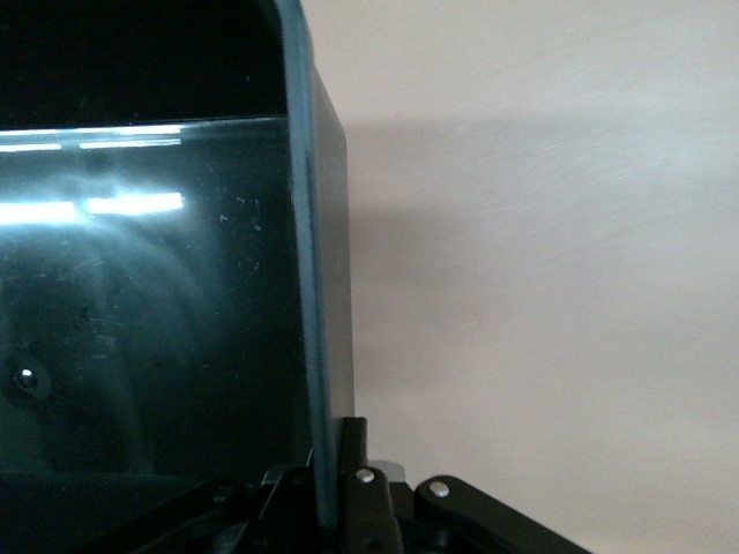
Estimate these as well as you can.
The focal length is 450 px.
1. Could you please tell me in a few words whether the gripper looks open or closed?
Mostly closed, around an edge
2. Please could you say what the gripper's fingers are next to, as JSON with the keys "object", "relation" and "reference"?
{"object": "gripper fingers", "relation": "next to", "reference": "side wall of the black box"}
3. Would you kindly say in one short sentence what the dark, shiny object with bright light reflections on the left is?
It is a glossy black box or bin.
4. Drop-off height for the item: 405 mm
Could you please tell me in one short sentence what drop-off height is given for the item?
The drop-off height given is 405 mm.
5. I want to know how far the glossy black box near x=303, y=231 is from the camera. Measure in centimeters. Answer in a sentence.
Seen from the camera, the glossy black box near x=303, y=231 lies at a depth of 8.9 cm.
